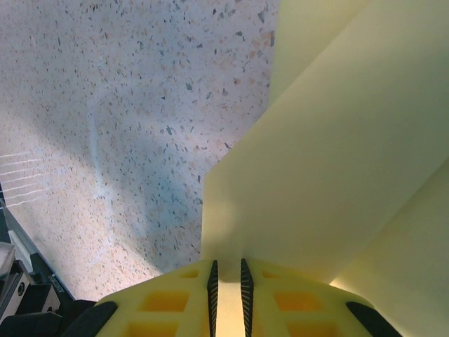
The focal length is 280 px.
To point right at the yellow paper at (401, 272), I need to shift 4.5 cm to the right and 1.6 cm up.
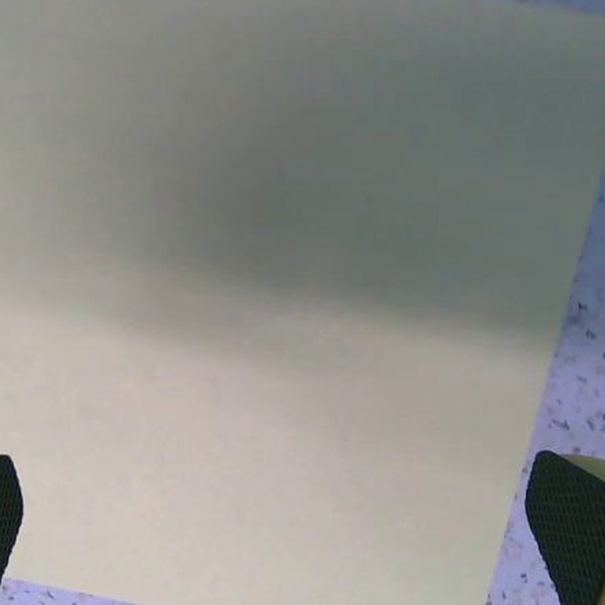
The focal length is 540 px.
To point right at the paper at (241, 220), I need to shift 0.8 cm to the left and 2.3 cm up.
